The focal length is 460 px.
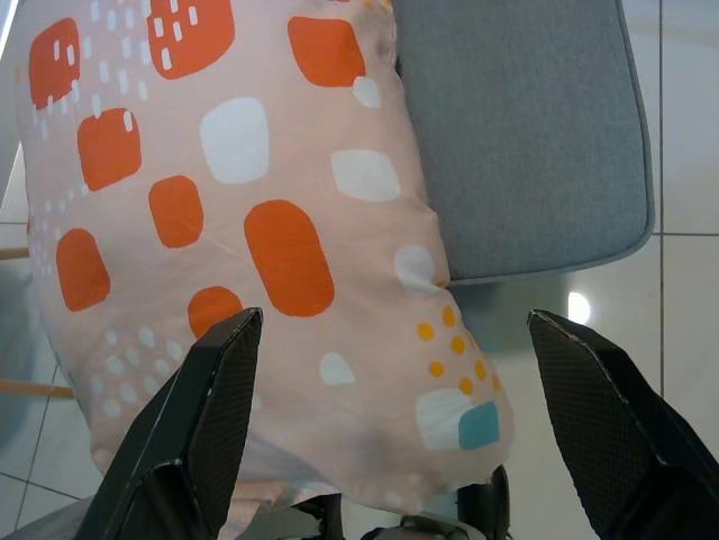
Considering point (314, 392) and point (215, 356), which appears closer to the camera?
point (215, 356)

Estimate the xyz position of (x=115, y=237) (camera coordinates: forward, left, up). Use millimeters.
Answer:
(307, 168, 17)

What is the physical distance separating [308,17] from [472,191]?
172mm

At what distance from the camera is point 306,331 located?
274mm

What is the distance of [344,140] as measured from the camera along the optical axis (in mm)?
283

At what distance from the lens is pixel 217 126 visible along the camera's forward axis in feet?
0.944

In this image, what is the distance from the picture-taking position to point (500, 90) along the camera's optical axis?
37.1 cm

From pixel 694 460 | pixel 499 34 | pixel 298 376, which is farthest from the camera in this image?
pixel 499 34

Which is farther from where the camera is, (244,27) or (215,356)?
(244,27)

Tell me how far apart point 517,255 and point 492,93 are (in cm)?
13.5

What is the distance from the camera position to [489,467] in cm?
31.5

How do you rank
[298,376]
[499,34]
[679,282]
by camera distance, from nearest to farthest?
[298,376] < [499,34] < [679,282]

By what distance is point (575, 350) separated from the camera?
92 millimetres

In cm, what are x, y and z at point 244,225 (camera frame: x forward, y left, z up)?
(28.0, 7.3, 2.3)

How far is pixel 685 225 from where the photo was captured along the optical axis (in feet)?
2.076

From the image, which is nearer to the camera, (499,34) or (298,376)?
(298,376)

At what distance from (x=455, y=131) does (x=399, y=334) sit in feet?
0.610

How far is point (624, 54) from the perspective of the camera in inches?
13.80

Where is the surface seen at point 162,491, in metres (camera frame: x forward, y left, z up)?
(0.065, 0.029, -0.033)

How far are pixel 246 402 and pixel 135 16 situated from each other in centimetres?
32.5

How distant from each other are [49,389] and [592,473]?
1162 mm

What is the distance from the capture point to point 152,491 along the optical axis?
0.064 meters

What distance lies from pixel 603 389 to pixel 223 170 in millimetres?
255
